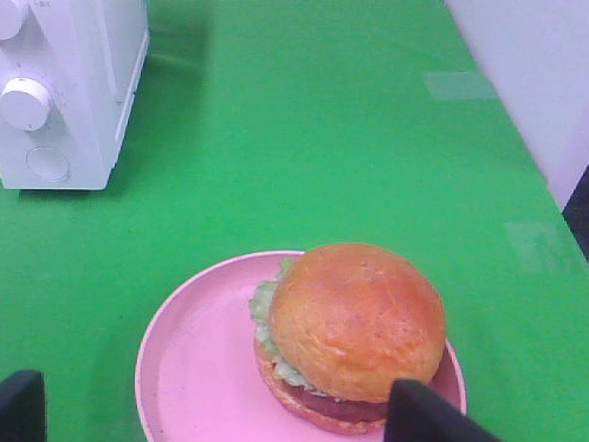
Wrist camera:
how far ahead along the gripper direction is the burger
Measure in cm. Round it. Reply in plain English. 18 centimeters.
How far is the plate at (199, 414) beyond where the jaws currently end, along the gripper axis in cm? Round it. Reply in plain English. Something like 22 centimeters.
Tell me whether the burger is left or right of the end effector. Reply in plain English. right
If I wanted my jaws lined up with the plate, how far would I slide sideways in cm? Round it. Reply in plain English. That's 1 centimeter left.
